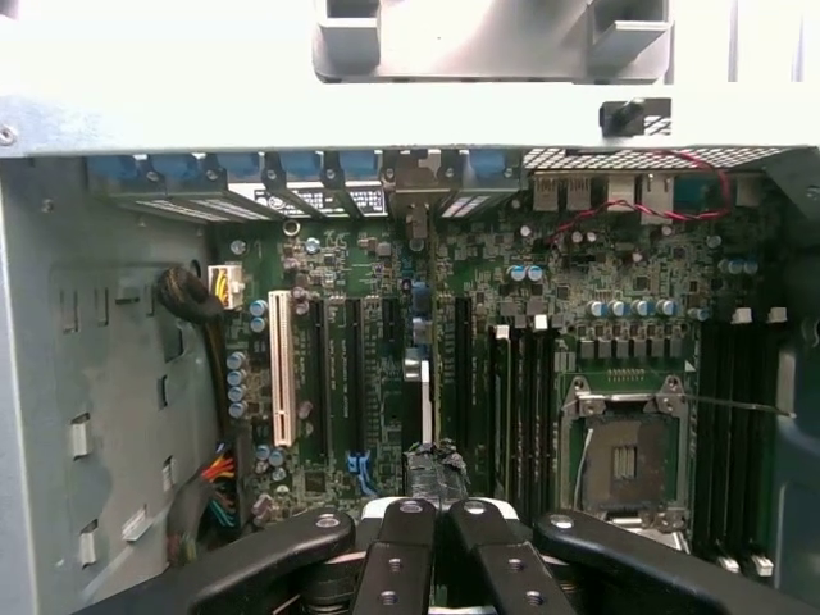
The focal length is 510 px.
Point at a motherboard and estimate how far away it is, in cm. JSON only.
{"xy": [533, 336], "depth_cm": 28.3}
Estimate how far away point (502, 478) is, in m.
0.293
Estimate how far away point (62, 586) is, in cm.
15.9
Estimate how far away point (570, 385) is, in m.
0.292
